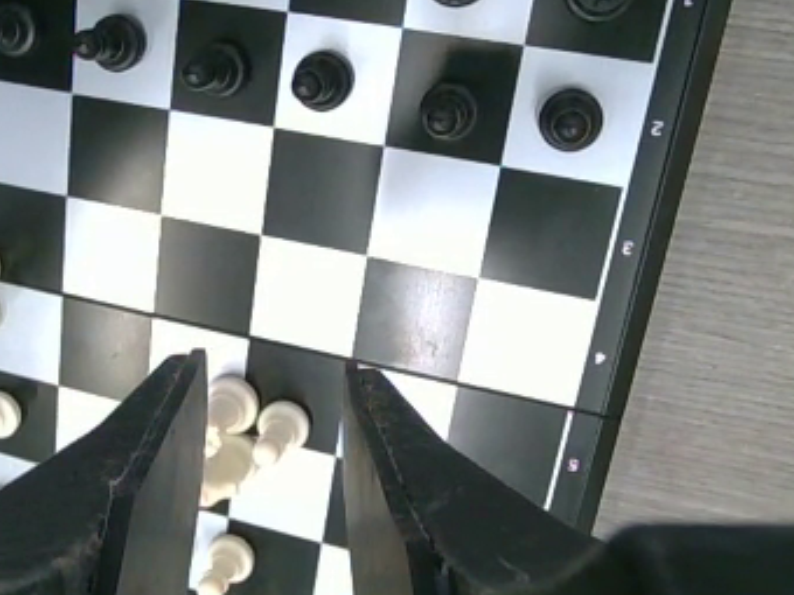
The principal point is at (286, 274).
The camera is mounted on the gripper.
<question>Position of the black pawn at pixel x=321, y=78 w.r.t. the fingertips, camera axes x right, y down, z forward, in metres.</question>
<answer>(0.012, -0.070, 0.093)</answer>
